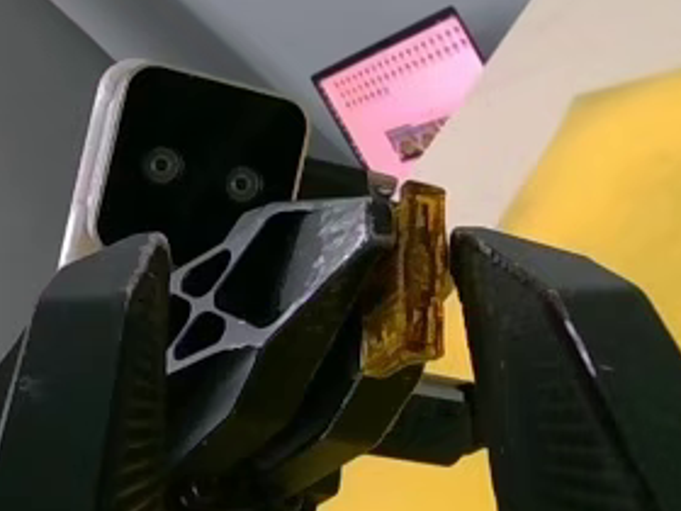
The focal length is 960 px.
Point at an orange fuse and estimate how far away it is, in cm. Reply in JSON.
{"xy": [419, 276], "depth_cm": 9.6}
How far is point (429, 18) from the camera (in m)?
0.894
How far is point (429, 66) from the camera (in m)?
0.932
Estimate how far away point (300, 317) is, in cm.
10.0
